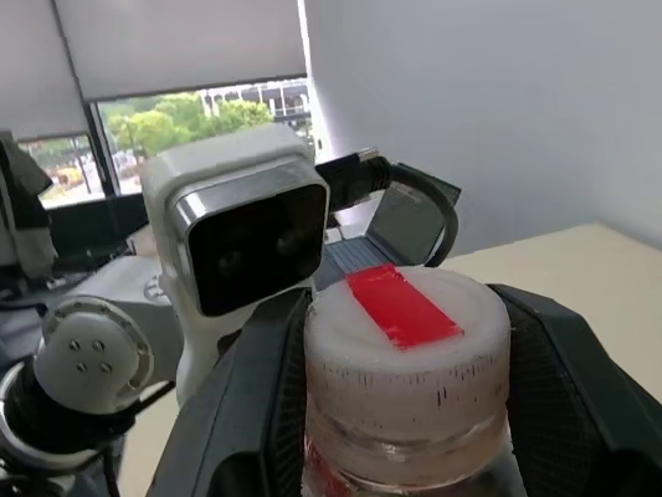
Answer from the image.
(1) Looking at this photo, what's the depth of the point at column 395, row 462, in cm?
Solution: Its depth is about 8.1cm.
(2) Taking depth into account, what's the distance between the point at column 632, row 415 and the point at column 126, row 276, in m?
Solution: Looks like 0.228m.
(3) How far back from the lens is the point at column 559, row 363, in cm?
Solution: 6.8cm from the camera.
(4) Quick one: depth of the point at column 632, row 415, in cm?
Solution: The point at column 632, row 415 sits about 6.0cm away.
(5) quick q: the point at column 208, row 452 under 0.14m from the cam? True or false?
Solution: True.
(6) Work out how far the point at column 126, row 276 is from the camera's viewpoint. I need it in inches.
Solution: I'd say 9.5in.
